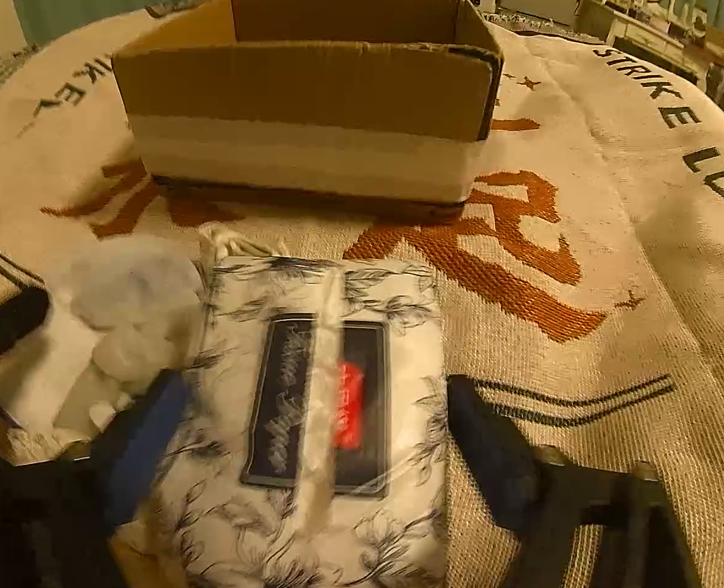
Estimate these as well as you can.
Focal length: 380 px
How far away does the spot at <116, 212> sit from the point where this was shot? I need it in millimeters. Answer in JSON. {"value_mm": 231}
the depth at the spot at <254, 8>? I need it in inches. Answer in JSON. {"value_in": 10}
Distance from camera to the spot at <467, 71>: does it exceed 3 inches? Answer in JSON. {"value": true}
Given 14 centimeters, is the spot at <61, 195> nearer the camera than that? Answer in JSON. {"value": false}
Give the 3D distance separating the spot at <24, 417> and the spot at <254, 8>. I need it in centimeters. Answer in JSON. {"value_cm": 36}
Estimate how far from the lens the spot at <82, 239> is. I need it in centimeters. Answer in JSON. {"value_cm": 21}
